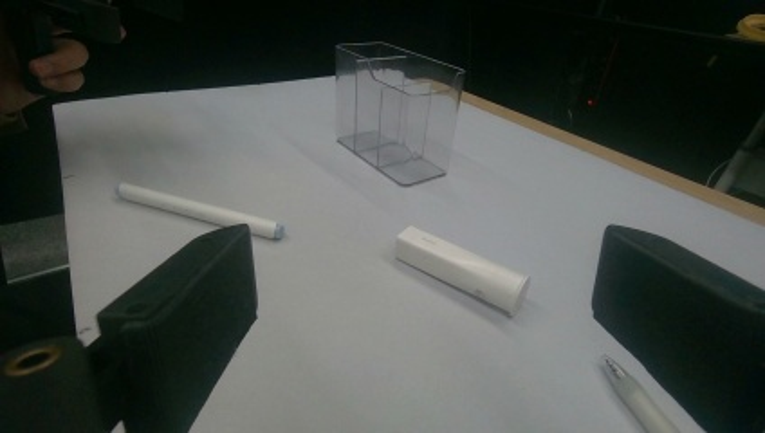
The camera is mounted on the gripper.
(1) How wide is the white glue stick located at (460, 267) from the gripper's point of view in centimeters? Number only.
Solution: 2.4
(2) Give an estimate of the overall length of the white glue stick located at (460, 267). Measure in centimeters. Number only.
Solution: 8.8
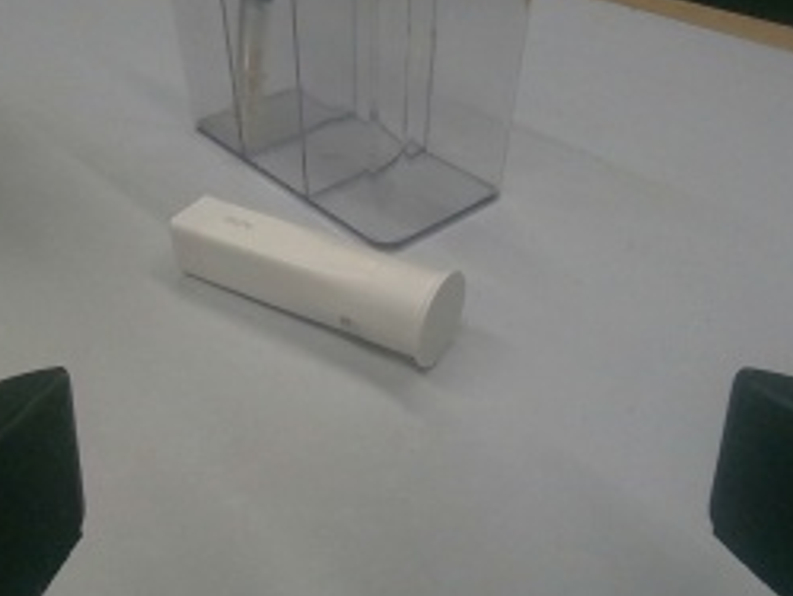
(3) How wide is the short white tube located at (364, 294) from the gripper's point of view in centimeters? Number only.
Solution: 2.3
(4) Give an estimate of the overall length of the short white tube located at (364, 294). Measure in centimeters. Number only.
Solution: 8.9
